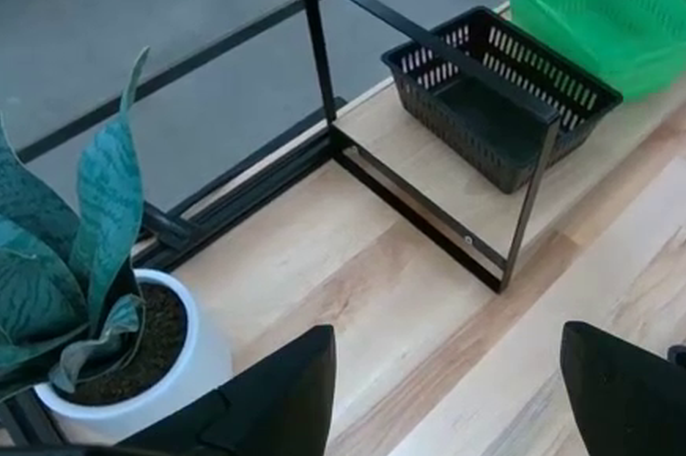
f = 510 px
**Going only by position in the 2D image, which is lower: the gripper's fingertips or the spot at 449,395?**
the spot at 449,395

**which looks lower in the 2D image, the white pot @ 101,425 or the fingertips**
the white pot @ 101,425

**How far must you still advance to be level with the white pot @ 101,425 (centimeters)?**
14.2 centimeters

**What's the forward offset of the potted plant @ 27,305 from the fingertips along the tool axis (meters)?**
0.106 meters

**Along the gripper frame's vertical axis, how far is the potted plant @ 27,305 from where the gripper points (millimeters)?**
down by 40 millimeters

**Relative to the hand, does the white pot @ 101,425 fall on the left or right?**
left

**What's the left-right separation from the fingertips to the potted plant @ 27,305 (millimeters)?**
left by 176 millimeters

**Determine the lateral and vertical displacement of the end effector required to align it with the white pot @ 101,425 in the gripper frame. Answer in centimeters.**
left by 18.2 centimeters / down by 13.3 centimeters

